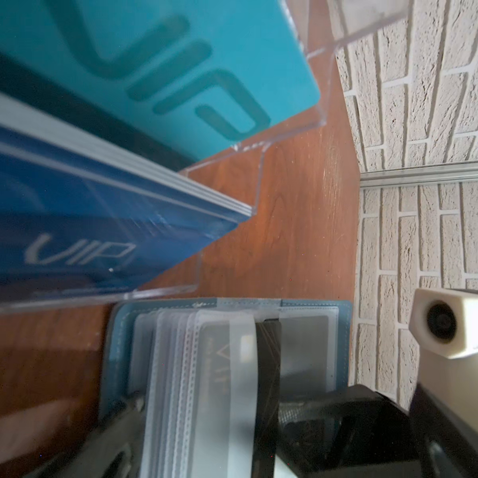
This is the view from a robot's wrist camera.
Operator: how much do i slide the jaws over and up or down so they're lined up on the teal VIP card at (195, 70)
Robot: It needs 15 mm to the left and 93 mm up.
